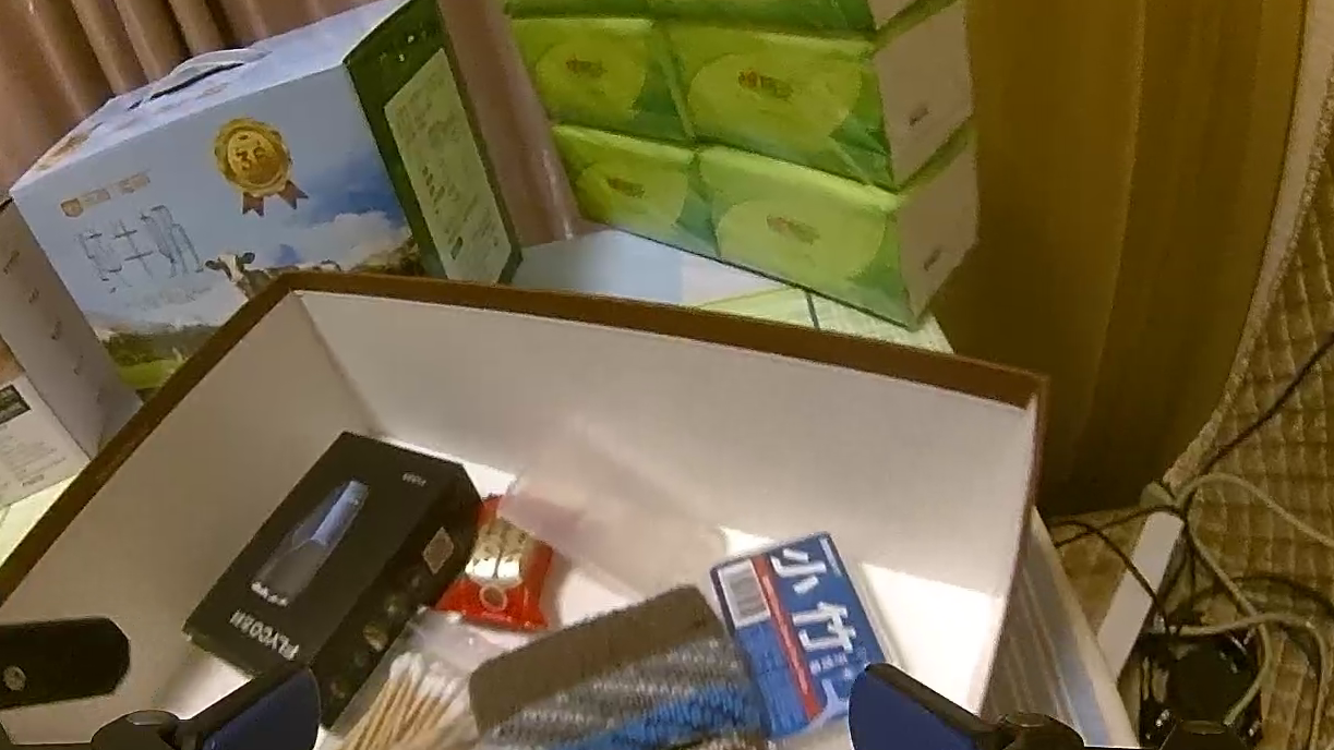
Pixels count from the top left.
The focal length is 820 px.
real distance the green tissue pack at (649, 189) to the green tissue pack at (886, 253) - 16.6 cm.
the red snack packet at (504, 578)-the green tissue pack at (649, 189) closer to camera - The red snack packet.
